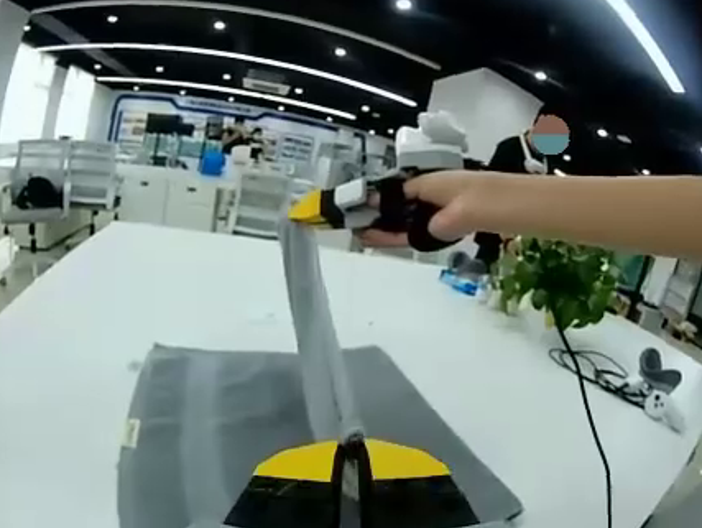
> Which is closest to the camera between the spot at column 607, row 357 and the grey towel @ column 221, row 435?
grey towel @ column 221, row 435
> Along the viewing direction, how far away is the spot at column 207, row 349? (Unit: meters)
0.462
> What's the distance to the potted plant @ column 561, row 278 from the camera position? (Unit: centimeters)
78.0
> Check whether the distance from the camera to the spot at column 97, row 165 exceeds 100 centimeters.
Yes.
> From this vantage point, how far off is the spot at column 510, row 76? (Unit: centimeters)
334.3
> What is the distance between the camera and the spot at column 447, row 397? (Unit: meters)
0.491
